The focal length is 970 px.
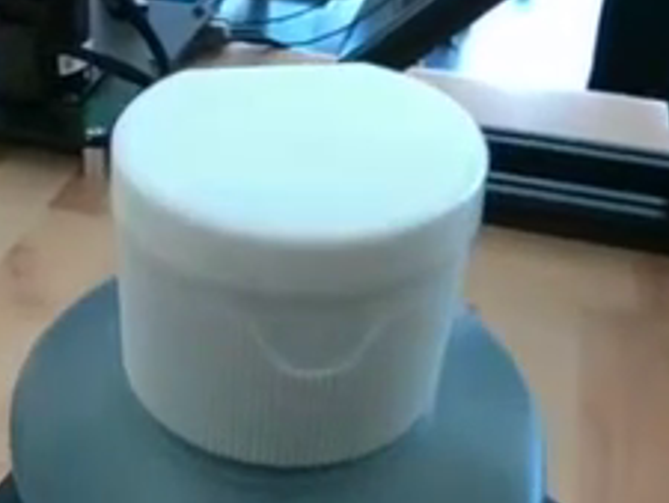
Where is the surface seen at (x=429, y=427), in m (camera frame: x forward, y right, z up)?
(0.083, 0.008, -0.015)

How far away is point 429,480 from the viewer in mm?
79

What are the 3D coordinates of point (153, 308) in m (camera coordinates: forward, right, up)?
(0.070, -0.013, -0.004)

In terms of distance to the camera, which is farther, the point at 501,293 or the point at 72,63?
the point at 72,63

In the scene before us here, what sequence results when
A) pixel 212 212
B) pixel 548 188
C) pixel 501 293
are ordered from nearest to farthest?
pixel 212 212, pixel 501 293, pixel 548 188

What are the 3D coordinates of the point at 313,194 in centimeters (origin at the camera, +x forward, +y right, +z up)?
(6.7, -0.2, 0.4)

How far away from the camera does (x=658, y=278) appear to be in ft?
1.660

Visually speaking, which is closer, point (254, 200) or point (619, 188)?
point (254, 200)

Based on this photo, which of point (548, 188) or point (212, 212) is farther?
point (548, 188)

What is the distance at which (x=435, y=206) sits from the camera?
0.068 m

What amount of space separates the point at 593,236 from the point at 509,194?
0.154ft

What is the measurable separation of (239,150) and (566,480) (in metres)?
0.335

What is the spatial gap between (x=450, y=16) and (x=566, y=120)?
18.1cm

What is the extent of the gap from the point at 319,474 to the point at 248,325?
0.052ft

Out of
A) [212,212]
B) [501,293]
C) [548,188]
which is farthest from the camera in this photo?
[548,188]

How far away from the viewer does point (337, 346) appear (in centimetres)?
6.9

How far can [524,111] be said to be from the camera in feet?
2.096

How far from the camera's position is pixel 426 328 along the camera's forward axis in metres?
0.073

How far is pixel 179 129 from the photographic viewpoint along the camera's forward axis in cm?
7.3

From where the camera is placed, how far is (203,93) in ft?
0.257

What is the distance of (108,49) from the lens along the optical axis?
564 mm

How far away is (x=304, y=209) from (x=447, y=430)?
0.028 meters
